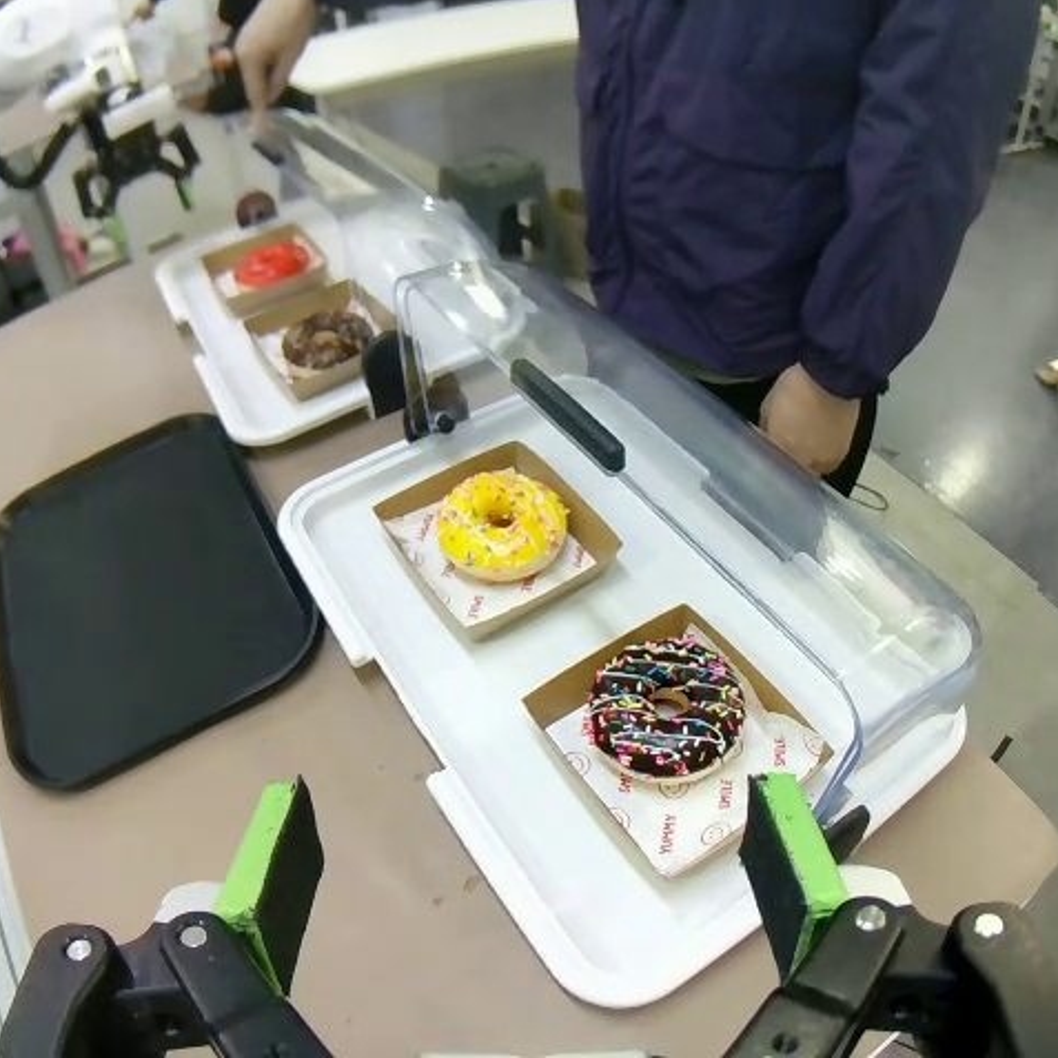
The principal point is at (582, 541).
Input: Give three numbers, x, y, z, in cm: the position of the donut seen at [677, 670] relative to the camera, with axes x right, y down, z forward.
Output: [5.6, 7.7, 47.1]
